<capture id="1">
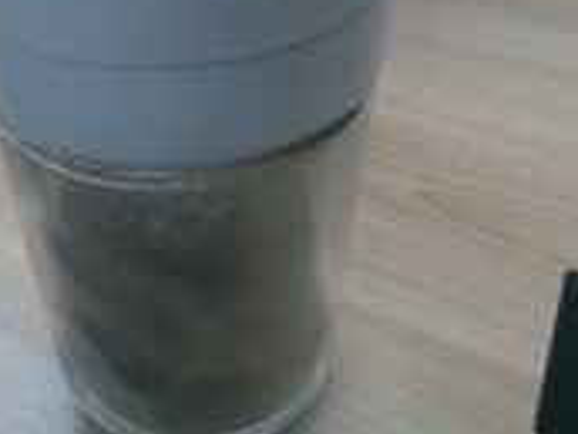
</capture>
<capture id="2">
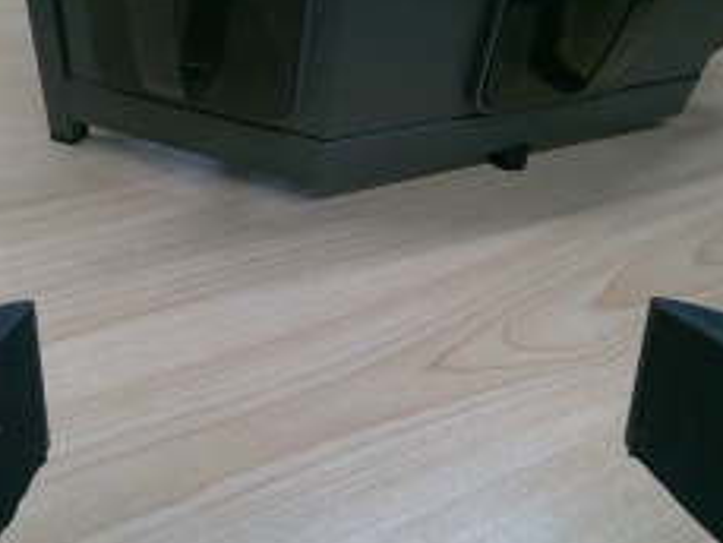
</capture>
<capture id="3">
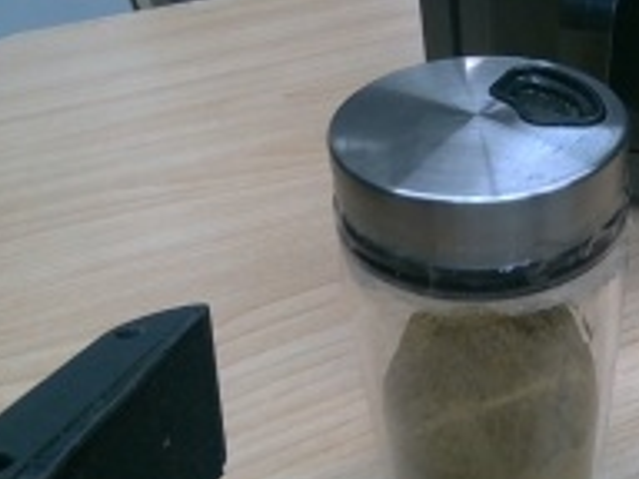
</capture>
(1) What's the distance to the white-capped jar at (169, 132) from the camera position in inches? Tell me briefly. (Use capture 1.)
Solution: 3.1 inches, roughly.
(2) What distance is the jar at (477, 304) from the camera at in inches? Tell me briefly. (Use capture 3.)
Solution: 4.1 inches from the camera.
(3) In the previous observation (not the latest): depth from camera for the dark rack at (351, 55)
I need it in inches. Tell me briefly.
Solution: 7.9 inches or so.
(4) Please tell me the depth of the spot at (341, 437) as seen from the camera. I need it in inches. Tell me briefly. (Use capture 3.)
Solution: 7.1 inches from the camera.
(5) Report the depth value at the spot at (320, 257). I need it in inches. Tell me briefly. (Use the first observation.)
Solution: 4.3 inches.
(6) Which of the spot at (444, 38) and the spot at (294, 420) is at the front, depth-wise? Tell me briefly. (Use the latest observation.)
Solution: the spot at (294, 420)
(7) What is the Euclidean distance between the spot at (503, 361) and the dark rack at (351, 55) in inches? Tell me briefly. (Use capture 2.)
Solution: Estimated: 3.8 inches.
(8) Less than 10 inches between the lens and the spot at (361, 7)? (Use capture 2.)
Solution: yes
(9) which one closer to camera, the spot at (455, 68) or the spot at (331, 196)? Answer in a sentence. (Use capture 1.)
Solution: The spot at (331, 196) sits closer.
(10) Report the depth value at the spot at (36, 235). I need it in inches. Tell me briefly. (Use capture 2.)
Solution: 8.0 inches.
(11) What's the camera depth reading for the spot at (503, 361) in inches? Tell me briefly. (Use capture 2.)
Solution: About 7.5 inches.
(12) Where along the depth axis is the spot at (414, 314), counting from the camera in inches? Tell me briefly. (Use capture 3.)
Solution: 4.3 inches.
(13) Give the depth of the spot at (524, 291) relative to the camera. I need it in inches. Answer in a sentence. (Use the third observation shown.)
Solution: The depth is 4.1 inches.
